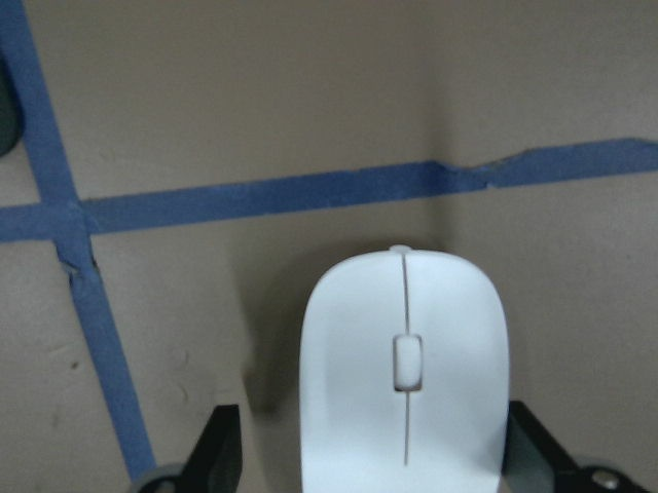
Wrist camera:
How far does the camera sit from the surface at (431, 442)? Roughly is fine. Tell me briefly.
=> 131 millimetres, roughly.
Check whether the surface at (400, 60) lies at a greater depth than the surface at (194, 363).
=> nope
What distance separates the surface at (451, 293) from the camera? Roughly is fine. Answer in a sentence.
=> It's 126 millimetres away.
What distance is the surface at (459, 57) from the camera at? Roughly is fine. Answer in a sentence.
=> I'd estimate 122 millimetres.
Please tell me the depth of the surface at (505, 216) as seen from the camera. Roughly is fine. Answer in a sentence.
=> It's roughly 137 millimetres from the lens.
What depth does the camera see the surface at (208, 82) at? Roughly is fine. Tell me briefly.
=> 122 millimetres, roughly.
